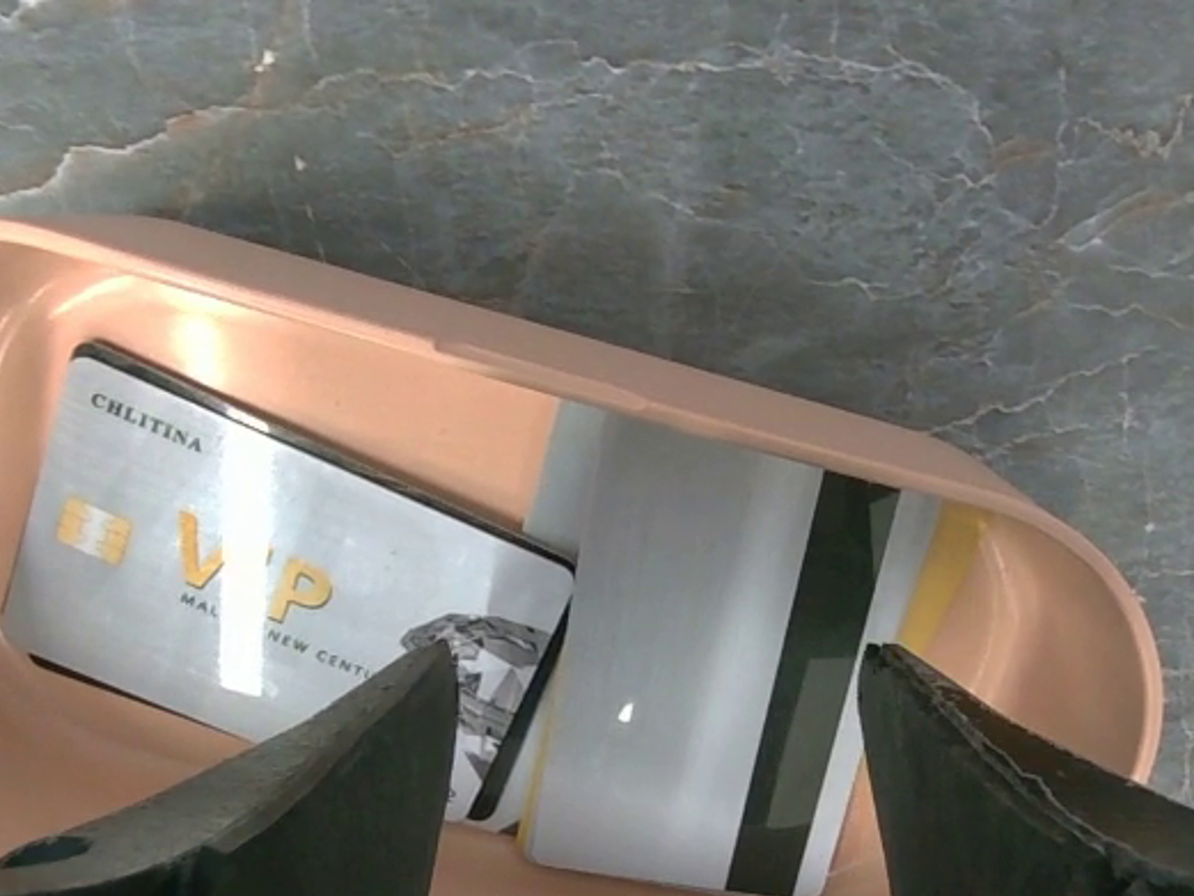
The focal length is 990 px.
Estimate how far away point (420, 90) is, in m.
0.146
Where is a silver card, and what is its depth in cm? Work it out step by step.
Pixel: (237, 571)
Opposite edges: (36, 489), (539, 686)
Size in pixels = sqrt((539 - 36)^2 + (686 - 489)^2) = 540 px
True size: about 8.6 cm
Depth = focal length * true size / size in pixels = 990 * 8.6 / 540 = 15.8 cm
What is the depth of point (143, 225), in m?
0.133
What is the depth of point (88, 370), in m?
0.151
